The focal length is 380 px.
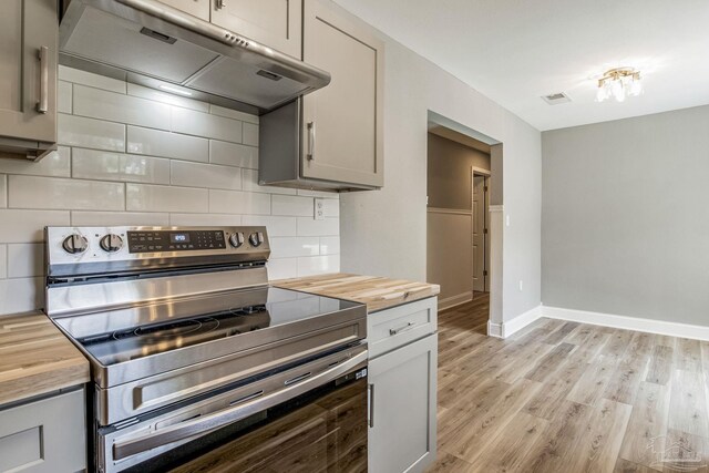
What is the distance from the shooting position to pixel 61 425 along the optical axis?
75cm

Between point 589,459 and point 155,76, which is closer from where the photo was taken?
point 155,76

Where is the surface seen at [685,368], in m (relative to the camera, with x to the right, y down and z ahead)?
(2.73, 1.09, 3.16)

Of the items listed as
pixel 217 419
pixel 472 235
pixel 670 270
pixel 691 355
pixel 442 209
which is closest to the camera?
pixel 217 419

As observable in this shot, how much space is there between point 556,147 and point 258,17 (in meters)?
4.51

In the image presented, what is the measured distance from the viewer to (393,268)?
2504mm

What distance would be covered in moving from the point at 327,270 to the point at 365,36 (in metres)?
1.18

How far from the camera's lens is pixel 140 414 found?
800 millimetres

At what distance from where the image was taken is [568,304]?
478 cm

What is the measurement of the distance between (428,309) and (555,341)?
2.87m

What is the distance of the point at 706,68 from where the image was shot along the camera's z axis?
2941 mm

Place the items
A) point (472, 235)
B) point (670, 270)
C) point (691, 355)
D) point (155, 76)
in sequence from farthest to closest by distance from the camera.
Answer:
point (472, 235)
point (670, 270)
point (691, 355)
point (155, 76)

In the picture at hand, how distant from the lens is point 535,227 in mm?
4816

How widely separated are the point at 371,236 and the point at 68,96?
1.57 metres

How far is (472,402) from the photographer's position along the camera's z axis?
254cm

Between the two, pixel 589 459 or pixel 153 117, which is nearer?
pixel 153 117

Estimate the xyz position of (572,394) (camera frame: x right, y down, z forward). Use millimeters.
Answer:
(1520, 1106, 2678)

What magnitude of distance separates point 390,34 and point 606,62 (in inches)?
66.9

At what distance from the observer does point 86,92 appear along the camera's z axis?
1286 millimetres

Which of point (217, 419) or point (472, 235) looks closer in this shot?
point (217, 419)

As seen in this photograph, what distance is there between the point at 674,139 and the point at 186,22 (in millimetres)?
4899

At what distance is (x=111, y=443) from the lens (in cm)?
76

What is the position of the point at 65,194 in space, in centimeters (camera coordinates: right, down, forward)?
(-94, -14, 124)
